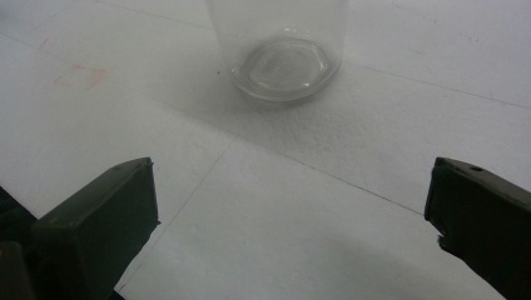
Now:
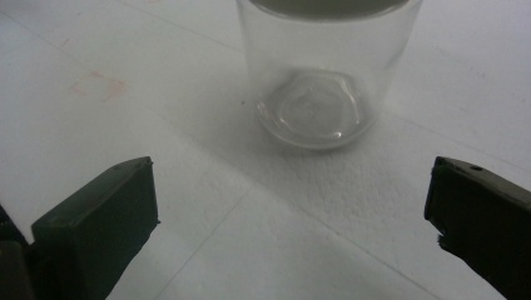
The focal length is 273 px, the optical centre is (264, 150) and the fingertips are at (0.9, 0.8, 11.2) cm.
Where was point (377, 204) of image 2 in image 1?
[346, 139]
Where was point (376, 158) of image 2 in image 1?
[342, 102]
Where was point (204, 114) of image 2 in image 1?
[184, 87]
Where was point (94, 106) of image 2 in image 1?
[80, 95]
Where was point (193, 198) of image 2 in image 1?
[180, 157]
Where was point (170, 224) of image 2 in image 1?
[162, 182]
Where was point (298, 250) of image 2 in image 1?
[278, 186]
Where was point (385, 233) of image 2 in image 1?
[354, 161]
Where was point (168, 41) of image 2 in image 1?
[142, 29]
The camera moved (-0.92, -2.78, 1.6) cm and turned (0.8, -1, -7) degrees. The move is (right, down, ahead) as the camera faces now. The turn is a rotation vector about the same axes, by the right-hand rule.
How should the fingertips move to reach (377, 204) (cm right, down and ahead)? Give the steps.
Same point in image 1: (346, 139)
Lens distortion: small
With the camera's turn undone = (346, 139) rotated by (-0.8, 1, 7) degrees = (352, 153)
Shift in y = 153 - 204 = -51 px
Pixels from centre = 153 - 150 = 3 px
Depth = (focal length * move down - pixels from centre * move ahead) / shift = (273 * (-2.78) - 3 * 1.6) / (-51) = (-758.94 - 4.8) / (-51) = -763.74 / (-51) = 15.0 cm
Right of the camera = (x - centre x) * depth / focal length = (377 - 264) * 15.0 / 273 = 6.2 cm
Down from the camera = (y - centre y) * depth / focal length = (204 - 150) * 15.0 / 273 = 3.0 cm
From the fingertips = (right, down, depth) - fingertips = (6.2, 3.0, 15.0) - (0.9, 0.8, 11.2) = (5.3, 2.2, 3.8) cm
Between the fingers? no
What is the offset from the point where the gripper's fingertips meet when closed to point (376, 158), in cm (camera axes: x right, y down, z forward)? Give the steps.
Same point in image 1: (342, 102)
Lens distortion: small
With the camera's turn undone = (342, 102) rotated by (-0.8, 1, 7) degrees = (352, 116)
Shift in y = 116 - 158 = -42 px
Pixels from centre = 116 - 150 = -34 px
Depth = (focal length * move down - pixels from centre * move ahead) / shift = (273 * (-2.78) - (-34) * 1.6) / (-42) = (-758.94 - (-54.4)) / (-42) = -704.54 / (-42) = 16.8 cm
Right of the camera = (x - centre x) * depth / focal length = (376 - 264) * 16.8 / 273 = 6.9 cm
Down from the camera = (y - centre y) * depth / focal length = (158 - 150) * 16.8 / 273 = 0.5 cm
From the fingertips = (right, down, depth) - fingertips = (6.9, 0.5, 16.8) - (0.9, 0.8, 11.2) = (6.0, -0.3, 5.6) cm
Between the fingers? no
